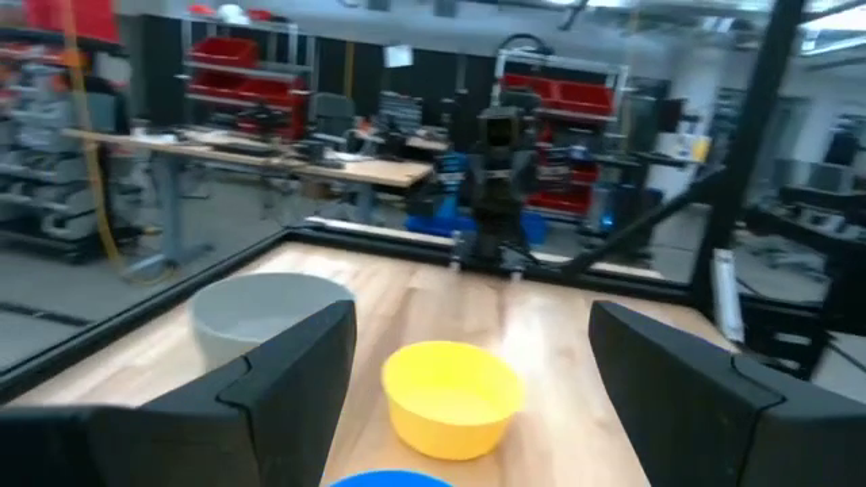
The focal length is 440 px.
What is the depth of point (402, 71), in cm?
394.4
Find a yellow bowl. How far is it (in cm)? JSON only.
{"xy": [452, 387], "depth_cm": 41.9}
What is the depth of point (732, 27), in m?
3.816
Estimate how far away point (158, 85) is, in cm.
396.1
